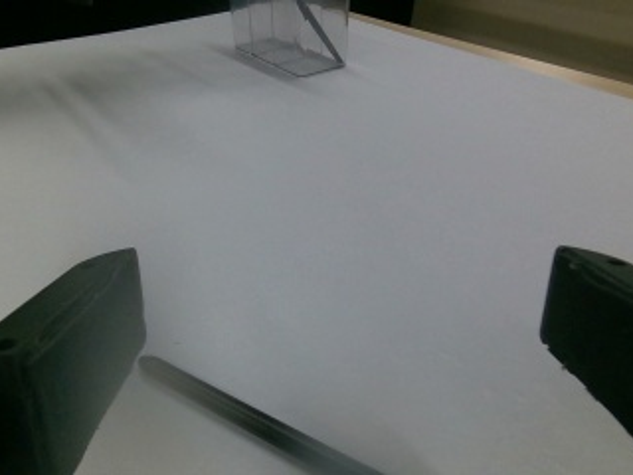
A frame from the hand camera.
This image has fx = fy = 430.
From the viewpoint, the surface at x=204, y=95 is farther than the surface at x=442, y=416 by approximately 220 millimetres.
The distance between the lens and the surface at x=115, y=185 is 258 millimetres.
Comparing the surface at x=495, y=250 with the surface at x=275, y=143, the nearer to the camera is the surface at x=495, y=250.
The surface at x=408, y=331 lies at roughly 172 millimetres from the camera.
The segment joining the surface at x=275, y=143 and the surface at x=442, y=416 has a length of 210 millimetres.
The camera's distance to the surface at x=131, y=36 comes out to 512 millimetres.
